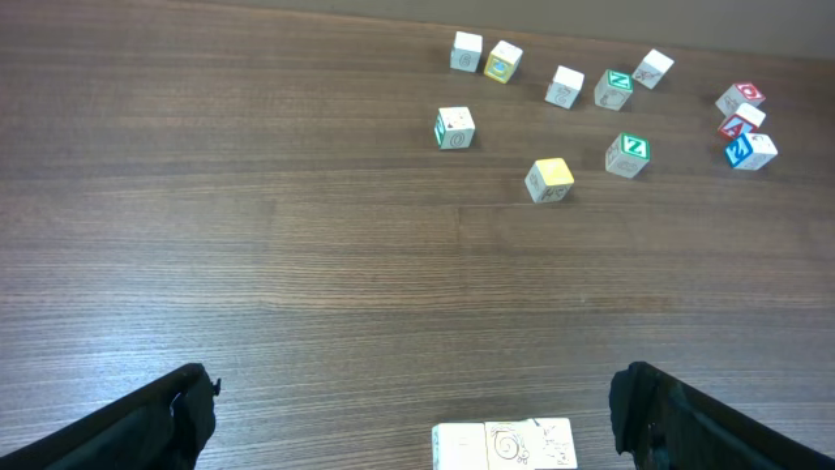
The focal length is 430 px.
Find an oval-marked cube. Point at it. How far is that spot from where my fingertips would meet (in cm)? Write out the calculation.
Where the fingertips would meet: at (414, 386), depth: about 9.5 cm
Oval-marked cube: at (549, 180), depth: about 39.0 cm
Ahead = object depth - fingertip depth = 39.0 - 9.5 = 29.5 cm
Right of the fingertips: about 12.1 cm
Down from the fingertips: about -8.5 cm
Total distance = sqrt(ahead^2 + right^2 + down^2) = sqrt(29.5^2 + 12.1^2 + (-8.5)^2) = 33.0 cm
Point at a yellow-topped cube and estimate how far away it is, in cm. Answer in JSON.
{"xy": [505, 56], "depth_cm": 47.4}
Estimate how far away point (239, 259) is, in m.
0.340
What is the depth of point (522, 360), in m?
0.331
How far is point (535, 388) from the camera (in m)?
0.322
